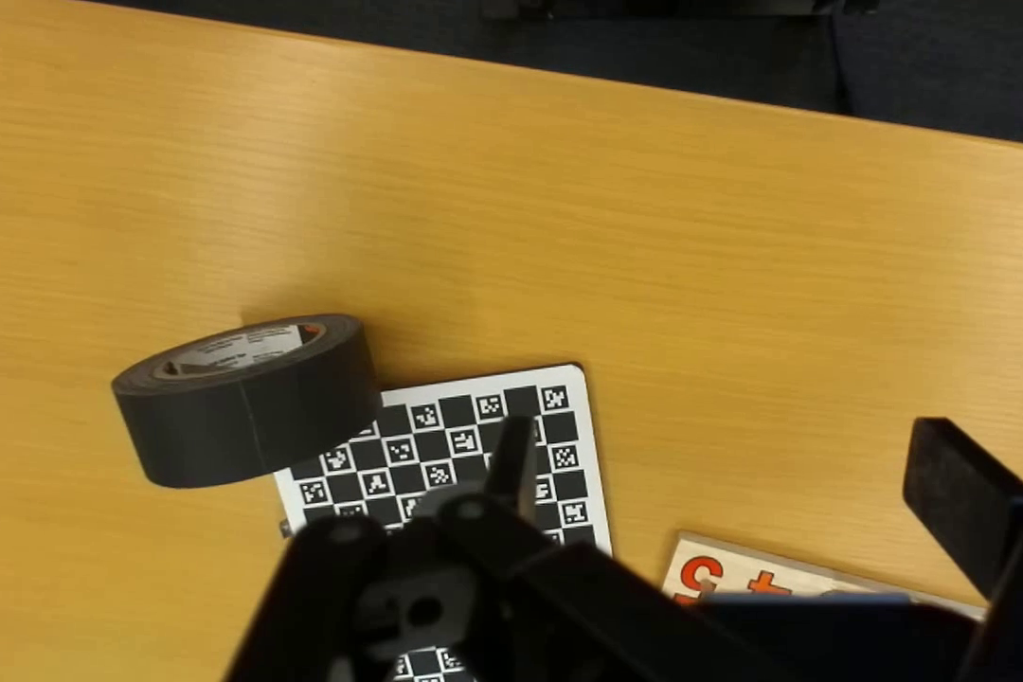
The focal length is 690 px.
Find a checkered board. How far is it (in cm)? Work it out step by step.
Pixel: (423, 448)
Endpoints: (283, 502), (596, 457)
Size in the image = √((596 - 283)² + (502 - 457)²) = 316 px
Real size ≈ 20.1 cm
Distance = focal length × real size / size in the image = 690 × 20.1 / 316 = 43.9 cm
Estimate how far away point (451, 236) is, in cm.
40.1
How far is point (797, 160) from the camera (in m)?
0.376
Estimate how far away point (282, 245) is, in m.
0.409
